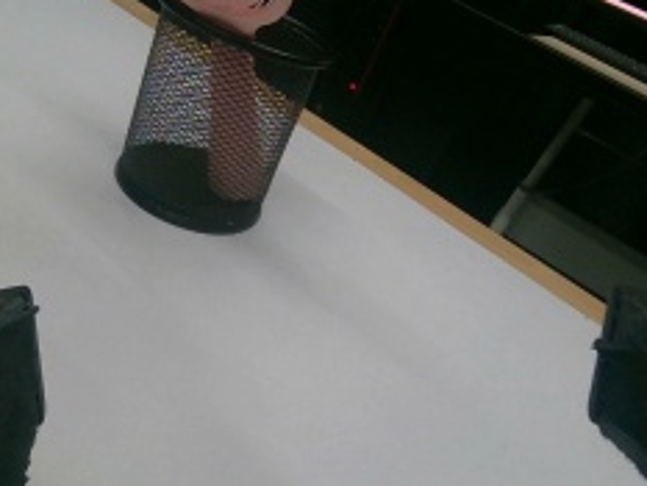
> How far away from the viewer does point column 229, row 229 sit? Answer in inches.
12.3
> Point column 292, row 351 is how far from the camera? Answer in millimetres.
259
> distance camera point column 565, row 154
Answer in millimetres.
1671
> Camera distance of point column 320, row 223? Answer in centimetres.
36.9
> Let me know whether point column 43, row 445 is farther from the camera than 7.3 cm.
Yep.
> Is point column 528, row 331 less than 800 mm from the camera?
Yep.
